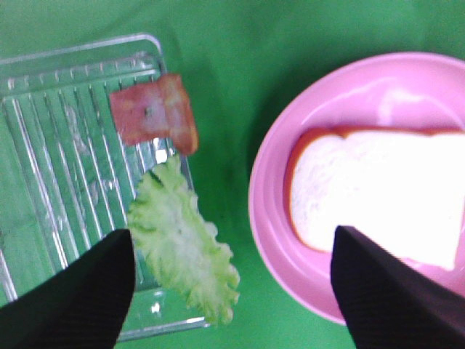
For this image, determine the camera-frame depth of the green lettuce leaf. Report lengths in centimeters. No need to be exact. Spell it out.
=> Twenty-six centimetres.
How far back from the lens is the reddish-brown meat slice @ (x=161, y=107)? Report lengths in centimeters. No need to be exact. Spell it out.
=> Twenty-six centimetres.
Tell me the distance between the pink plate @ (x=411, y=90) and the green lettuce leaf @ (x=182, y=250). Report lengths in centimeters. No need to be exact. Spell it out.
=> Twenty centimetres.
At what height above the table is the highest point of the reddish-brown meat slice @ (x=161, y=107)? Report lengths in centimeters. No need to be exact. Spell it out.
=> Nine centimetres.
